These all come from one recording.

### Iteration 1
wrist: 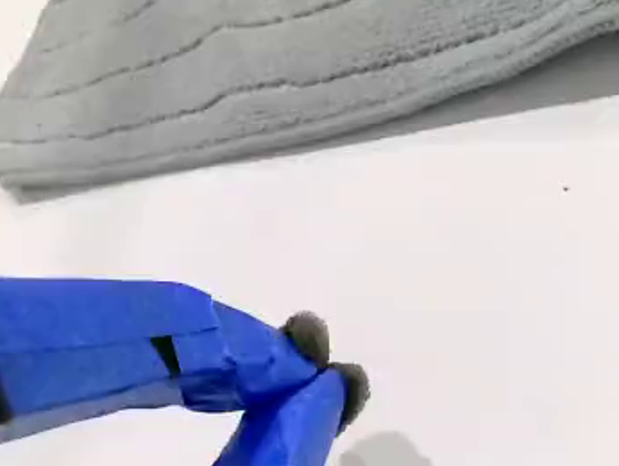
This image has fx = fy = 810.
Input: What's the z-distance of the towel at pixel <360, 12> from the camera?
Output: Roughly 21.1 cm.
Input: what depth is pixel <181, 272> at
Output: Roughly 22.0 cm.
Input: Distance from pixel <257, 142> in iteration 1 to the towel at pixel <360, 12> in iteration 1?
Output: Roughly 4.3 cm.

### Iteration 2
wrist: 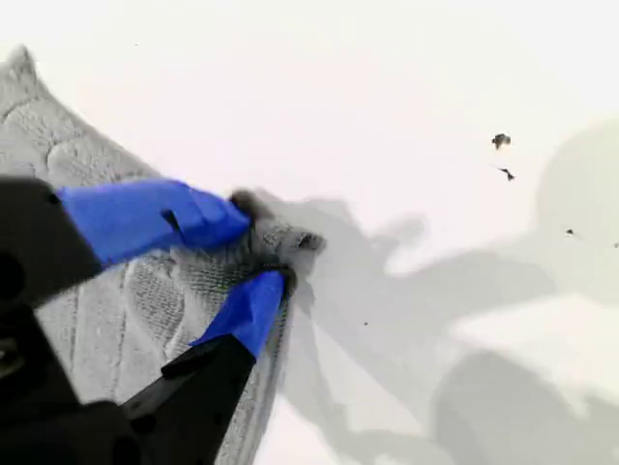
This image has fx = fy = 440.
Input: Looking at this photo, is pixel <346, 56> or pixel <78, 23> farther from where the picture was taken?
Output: Pixel <78, 23>.
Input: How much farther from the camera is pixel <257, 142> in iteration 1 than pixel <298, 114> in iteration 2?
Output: 8.8 cm.
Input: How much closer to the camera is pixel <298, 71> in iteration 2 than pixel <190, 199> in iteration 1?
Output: 10.4 cm.
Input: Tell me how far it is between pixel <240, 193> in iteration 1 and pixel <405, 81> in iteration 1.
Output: Roughly 5.5 cm.
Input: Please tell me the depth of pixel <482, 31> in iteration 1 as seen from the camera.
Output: Roughly 17.7 cm.
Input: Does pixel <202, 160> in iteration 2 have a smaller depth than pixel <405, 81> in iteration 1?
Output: Yep.
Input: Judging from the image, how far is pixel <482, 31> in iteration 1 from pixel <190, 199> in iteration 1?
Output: Roughly 9.5 cm.
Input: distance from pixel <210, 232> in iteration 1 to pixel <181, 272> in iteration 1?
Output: Roughly 1.3 cm.
